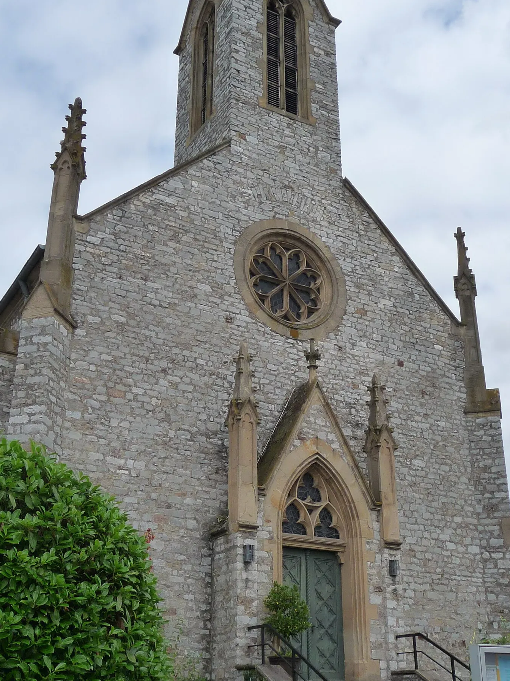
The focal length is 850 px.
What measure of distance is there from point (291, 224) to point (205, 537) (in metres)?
7.27

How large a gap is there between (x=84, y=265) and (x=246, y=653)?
7.14 meters

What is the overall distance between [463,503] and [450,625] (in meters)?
2.63

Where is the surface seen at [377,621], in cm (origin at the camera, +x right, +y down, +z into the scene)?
(219, 500, 1540)

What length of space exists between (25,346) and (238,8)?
1123 cm

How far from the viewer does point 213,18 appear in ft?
72.9

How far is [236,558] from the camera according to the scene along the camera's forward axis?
556 inches

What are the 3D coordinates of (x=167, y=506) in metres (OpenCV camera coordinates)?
(-1.50, 2.83, 14.67)

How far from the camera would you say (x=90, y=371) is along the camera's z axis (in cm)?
1468

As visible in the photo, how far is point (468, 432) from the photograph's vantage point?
755 inches

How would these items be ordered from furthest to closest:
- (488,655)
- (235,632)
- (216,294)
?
(216,294)
(235,632)
(488,655)

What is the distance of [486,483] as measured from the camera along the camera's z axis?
1856 cm

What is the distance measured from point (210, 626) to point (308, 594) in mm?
2029

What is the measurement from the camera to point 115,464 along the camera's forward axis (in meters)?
14.4

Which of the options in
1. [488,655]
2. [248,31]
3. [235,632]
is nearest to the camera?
[488,655]

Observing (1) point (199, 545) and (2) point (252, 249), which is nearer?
(1) point (199, 545)

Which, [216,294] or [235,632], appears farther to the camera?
[216,294]

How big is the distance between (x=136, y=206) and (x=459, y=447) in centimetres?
877

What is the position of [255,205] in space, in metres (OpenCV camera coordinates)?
(0.00, -2.91, 18.28)

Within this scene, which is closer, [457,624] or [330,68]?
[457,624]

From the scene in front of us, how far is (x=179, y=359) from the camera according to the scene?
15783mm

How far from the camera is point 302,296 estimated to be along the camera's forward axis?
18.3 meters

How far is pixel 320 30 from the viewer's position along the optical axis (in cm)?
2227
